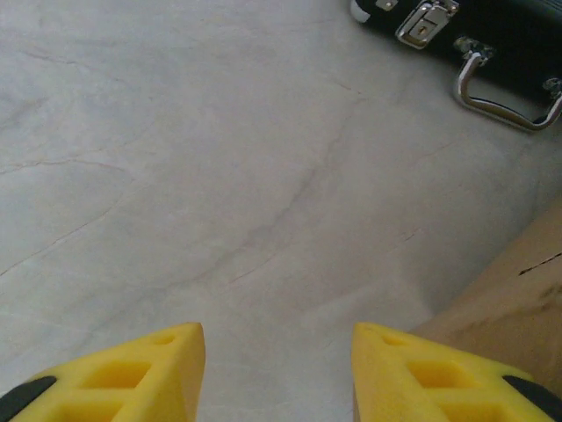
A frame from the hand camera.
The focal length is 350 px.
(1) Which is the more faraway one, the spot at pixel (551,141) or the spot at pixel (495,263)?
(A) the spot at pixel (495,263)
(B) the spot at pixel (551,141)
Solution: (B) the spot at pixel (551,141)
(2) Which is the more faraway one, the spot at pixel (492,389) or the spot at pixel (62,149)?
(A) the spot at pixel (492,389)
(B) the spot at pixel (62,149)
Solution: (B) the spot at pixel (62,149)
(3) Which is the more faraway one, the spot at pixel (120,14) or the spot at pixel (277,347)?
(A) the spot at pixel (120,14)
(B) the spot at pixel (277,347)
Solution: (A) the spot at pixel (120,14)
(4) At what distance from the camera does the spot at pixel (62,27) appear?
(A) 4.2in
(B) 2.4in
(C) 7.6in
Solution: (C) 7.6in
